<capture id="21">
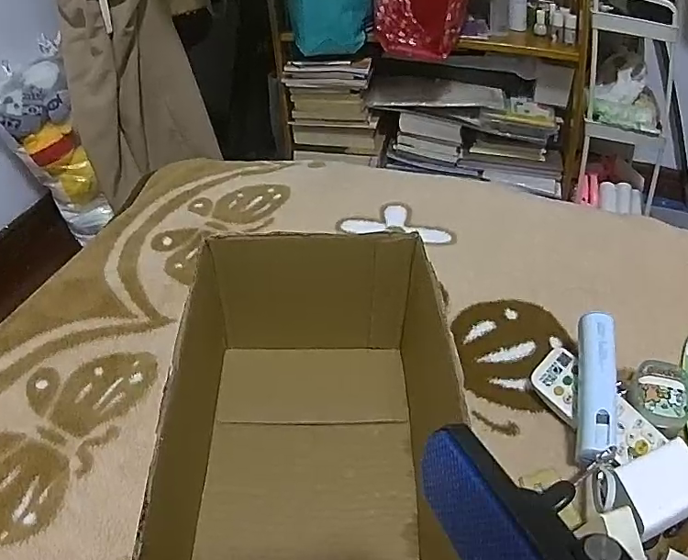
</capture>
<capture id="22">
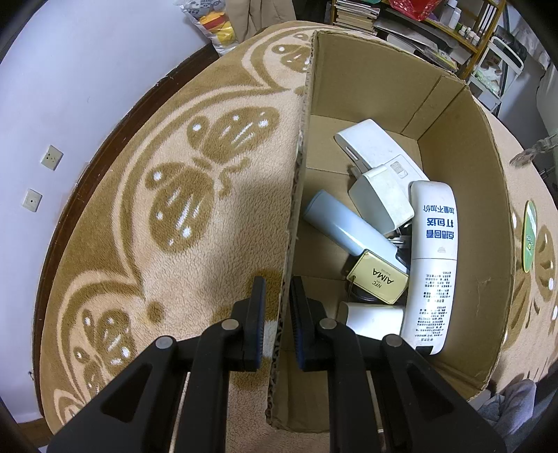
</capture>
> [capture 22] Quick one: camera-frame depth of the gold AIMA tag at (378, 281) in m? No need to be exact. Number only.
0.15
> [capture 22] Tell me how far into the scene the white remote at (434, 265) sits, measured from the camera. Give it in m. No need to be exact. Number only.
0.13
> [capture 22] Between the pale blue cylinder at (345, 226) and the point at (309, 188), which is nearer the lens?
pale blue cylinder at (345, 226)
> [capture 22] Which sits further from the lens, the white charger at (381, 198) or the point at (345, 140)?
point at (345, 140)
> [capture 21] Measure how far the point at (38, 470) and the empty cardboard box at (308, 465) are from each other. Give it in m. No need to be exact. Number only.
0.20
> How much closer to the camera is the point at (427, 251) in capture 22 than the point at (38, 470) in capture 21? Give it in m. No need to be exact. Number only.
0.22
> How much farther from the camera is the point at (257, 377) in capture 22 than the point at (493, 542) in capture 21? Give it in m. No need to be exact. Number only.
0.07
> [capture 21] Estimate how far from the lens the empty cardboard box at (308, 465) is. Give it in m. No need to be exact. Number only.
0.36
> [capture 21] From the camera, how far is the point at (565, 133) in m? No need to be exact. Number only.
1.21
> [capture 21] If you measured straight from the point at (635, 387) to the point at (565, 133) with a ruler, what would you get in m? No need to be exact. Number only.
0.96
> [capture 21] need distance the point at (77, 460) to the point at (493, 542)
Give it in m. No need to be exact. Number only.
0.36
